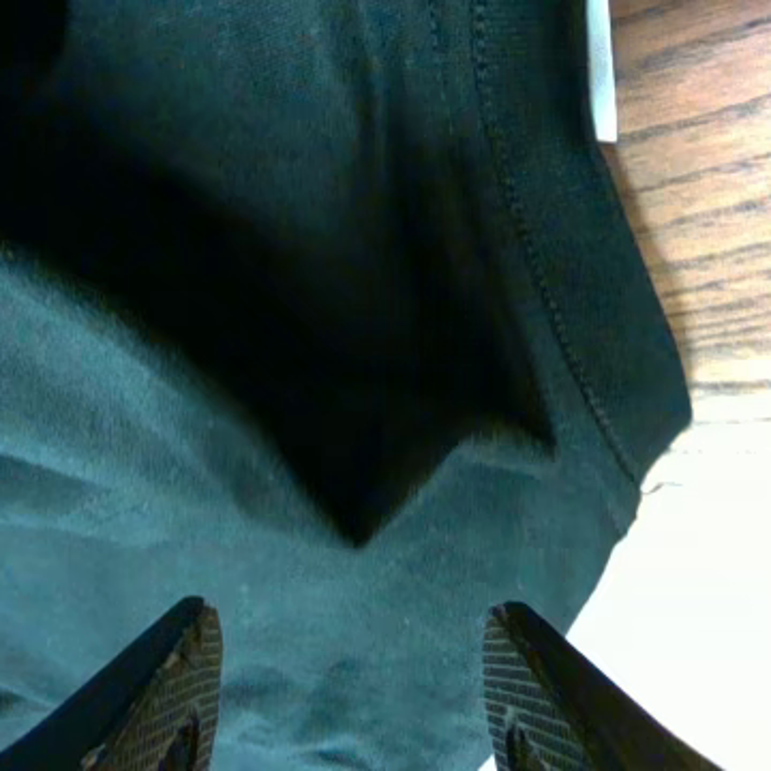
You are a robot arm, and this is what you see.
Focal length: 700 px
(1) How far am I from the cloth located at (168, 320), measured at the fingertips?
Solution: The gap is 8.4 centimetres.
